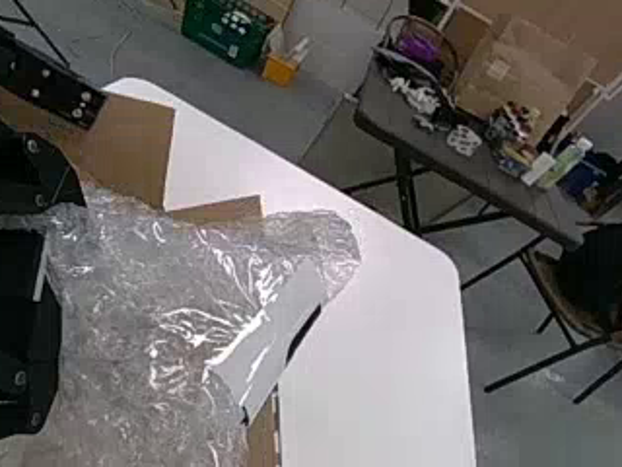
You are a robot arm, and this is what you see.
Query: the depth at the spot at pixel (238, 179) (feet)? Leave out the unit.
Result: 1.9
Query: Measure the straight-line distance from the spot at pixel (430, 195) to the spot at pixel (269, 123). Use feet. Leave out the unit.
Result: 3.6
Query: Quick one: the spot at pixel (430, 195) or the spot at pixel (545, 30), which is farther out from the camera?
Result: spot at pixel (545, 30)
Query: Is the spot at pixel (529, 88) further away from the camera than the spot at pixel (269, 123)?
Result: No.
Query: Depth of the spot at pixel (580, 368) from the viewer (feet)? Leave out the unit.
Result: 7.3
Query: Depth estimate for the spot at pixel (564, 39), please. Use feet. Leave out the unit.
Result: 9.5
